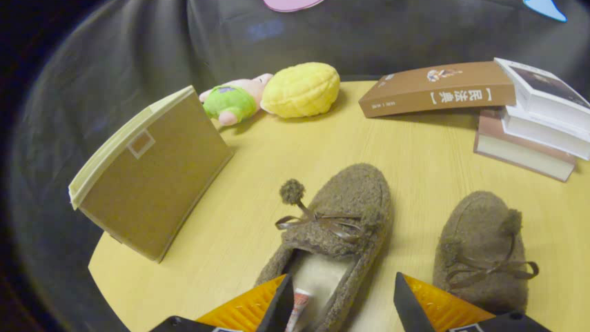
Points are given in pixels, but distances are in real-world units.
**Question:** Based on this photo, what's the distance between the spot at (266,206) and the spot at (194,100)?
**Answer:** about 237 millimeters

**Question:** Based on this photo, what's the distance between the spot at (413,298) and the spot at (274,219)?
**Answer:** about 222 millimeters

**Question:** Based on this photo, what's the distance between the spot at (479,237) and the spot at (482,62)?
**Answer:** about 422 millimeters

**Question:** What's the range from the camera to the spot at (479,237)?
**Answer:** about 111 millimeters

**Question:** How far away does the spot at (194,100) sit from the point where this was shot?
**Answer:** about 346 millimeters

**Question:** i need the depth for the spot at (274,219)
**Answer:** about 289 millimeters

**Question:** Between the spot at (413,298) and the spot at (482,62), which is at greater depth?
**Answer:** the spot at (482,62)

